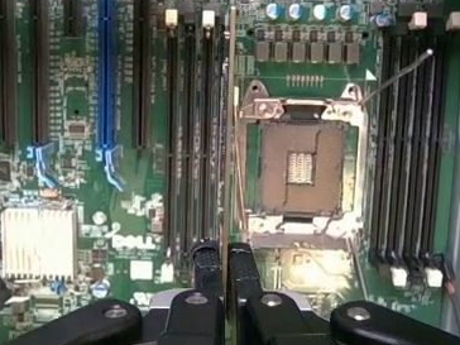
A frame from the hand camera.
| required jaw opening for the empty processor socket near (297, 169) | 4.7 centimetres |
